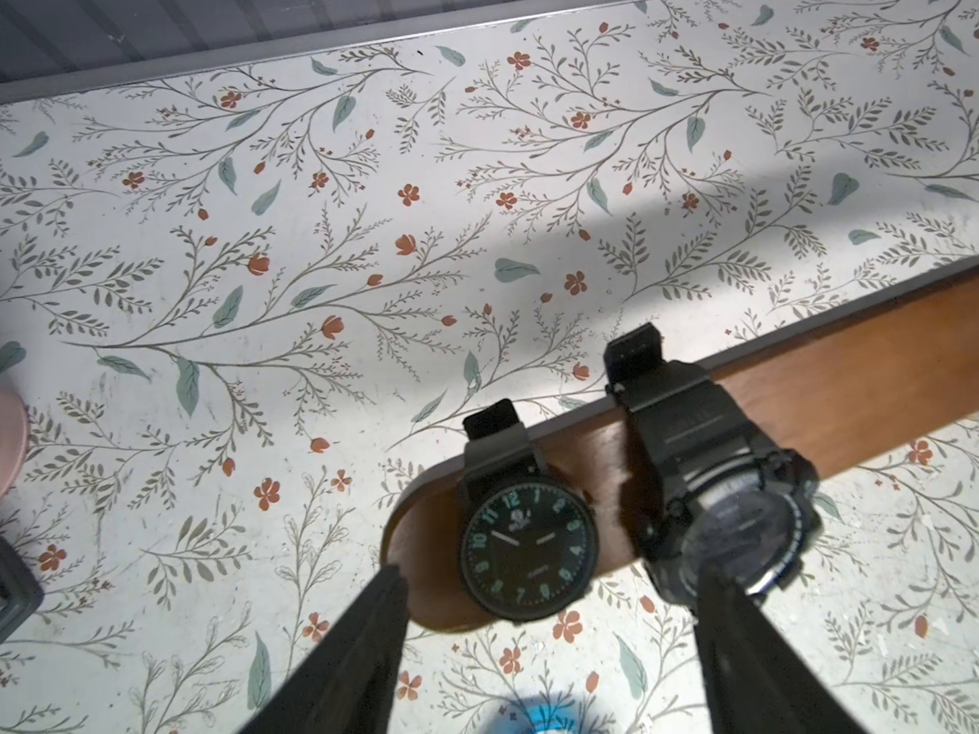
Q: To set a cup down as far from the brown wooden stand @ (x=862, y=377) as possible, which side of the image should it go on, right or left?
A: left
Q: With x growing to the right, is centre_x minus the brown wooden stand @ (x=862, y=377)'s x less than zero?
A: yes
